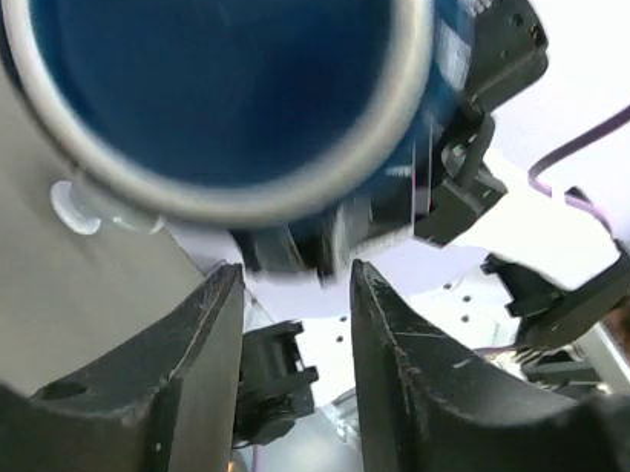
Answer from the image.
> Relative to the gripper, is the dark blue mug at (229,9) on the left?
Yes.
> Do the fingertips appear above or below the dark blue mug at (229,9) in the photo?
Below.
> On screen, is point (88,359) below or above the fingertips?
Below.
